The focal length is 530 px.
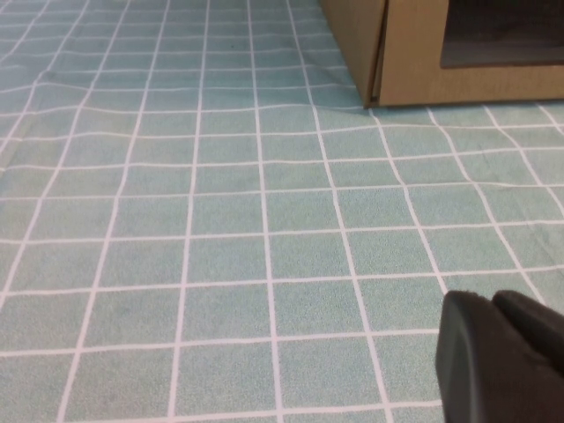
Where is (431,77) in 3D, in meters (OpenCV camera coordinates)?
(0.121, -0.110, 0.420)

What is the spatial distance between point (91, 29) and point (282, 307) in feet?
1.400

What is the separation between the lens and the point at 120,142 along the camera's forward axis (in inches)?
15.74

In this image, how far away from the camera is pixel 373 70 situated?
42.2 cm

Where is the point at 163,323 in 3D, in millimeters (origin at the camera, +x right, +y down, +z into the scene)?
(-57, 54, 272)

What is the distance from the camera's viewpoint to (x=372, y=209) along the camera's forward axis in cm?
34.4

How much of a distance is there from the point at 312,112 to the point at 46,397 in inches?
11.34

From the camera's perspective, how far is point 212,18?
59.7 centimetres

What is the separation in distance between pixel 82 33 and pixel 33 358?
40.9 cm

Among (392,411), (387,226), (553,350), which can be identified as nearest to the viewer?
(553,350)

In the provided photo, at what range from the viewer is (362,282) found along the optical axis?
0.295m

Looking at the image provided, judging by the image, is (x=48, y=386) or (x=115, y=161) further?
(x=115, y=161)

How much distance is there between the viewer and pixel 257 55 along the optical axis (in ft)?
1.709

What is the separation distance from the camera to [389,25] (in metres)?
0.392

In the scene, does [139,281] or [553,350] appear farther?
[139,281]

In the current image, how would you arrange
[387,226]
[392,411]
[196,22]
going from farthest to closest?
[196,22] → [387,226] → [392,411]

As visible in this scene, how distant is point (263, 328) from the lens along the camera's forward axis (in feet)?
0.887

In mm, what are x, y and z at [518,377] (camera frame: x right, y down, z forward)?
(36, 24, 80)

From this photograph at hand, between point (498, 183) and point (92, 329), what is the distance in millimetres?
271

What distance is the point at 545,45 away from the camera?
0.448m

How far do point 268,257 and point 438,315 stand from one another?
0.098 metres

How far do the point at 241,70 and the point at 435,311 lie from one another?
1.012 feet

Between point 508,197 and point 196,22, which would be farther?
point 196,22
